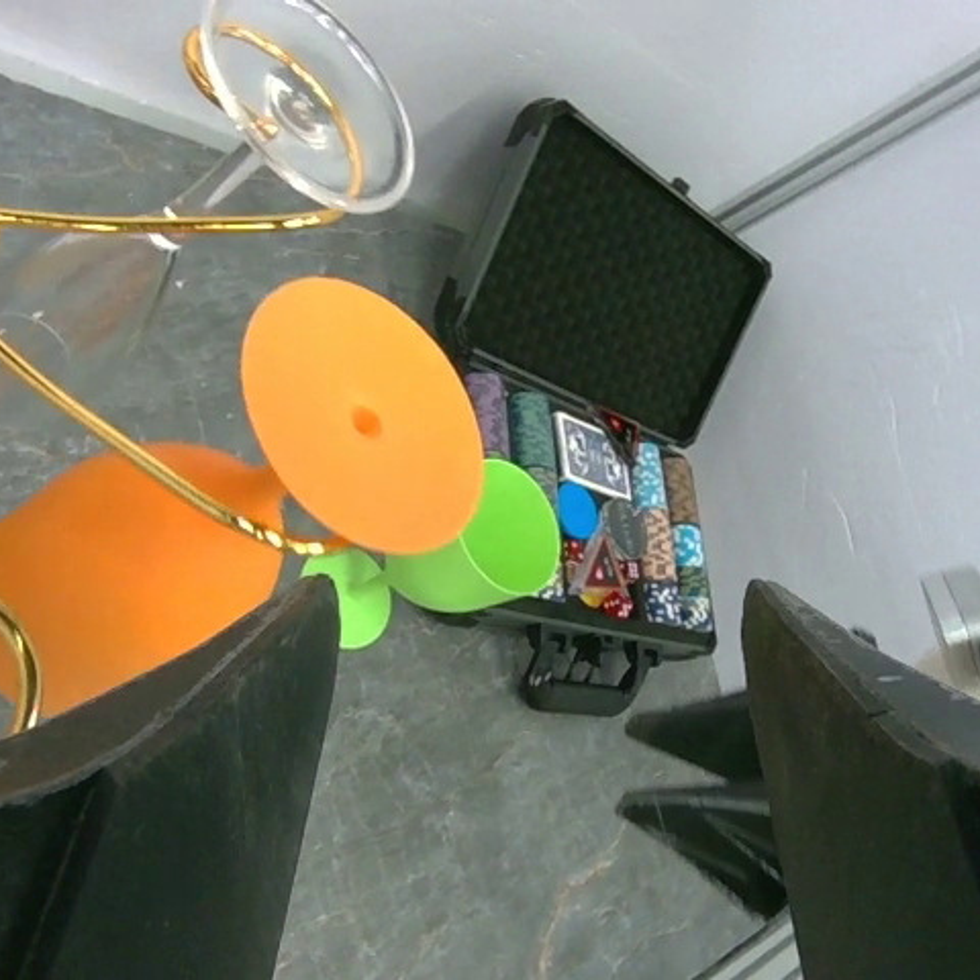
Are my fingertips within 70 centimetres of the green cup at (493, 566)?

yes

